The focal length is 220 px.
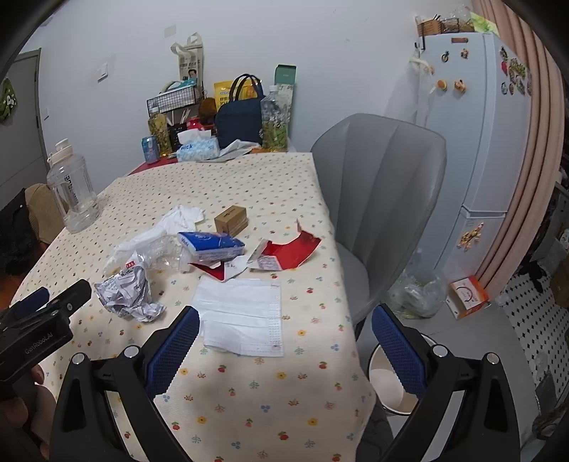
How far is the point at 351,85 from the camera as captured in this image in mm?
861

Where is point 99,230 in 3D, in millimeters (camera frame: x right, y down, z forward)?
(-406, -29, 353)

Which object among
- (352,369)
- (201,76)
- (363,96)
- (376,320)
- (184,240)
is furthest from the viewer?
(363,96)

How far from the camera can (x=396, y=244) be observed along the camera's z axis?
1.659 ft

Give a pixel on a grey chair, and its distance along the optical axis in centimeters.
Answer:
[384,199], 57.8 centimeters

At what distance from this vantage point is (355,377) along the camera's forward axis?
163 mm

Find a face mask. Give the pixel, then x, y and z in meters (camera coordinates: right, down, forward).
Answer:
(245, 316), at (-0.038, 0.073, 0.208)

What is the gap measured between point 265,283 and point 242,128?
64.5 centimetres

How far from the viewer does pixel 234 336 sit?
188 millimetres

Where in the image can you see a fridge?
[480,142]

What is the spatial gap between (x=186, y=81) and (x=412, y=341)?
1130 millimetres

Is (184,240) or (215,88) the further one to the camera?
(215,88)

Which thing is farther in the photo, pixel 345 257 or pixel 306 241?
pixel 345 257

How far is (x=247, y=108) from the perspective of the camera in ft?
2.135

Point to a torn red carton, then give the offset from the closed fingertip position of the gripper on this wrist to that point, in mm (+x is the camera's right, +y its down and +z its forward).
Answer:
(292, 252), offset (9, -24, 161)

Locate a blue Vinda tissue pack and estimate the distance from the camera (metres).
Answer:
[213,245], 0.246 metres

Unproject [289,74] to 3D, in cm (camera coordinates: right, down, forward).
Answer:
(2.3, -77.2, 77.6)

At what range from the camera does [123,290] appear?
17.6cm

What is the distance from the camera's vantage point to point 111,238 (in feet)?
1.075

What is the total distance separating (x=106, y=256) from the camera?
28.7 centimetres

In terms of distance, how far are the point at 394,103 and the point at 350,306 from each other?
1063 mm

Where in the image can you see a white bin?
(391, 384)

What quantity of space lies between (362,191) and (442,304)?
2.268 feet
